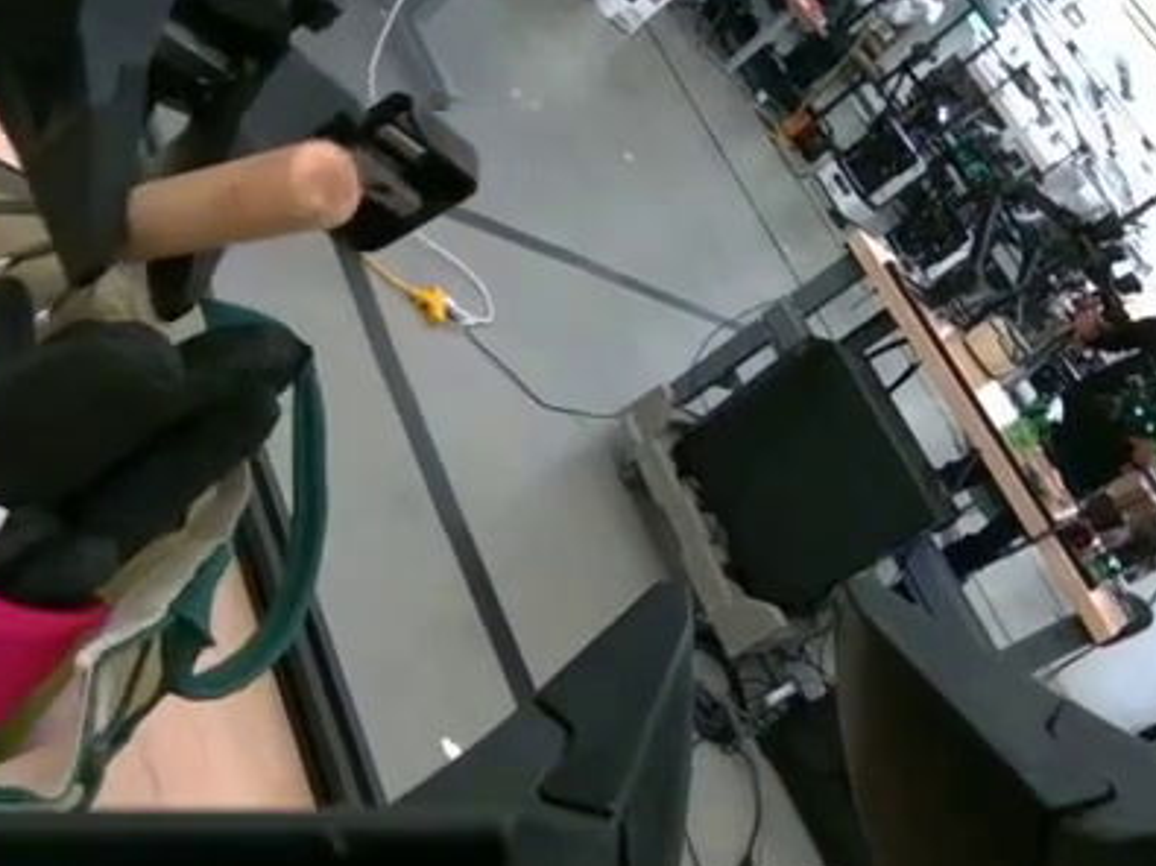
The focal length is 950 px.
- the wooden tool handle located at (282, 191) est. width: 16 millimetres
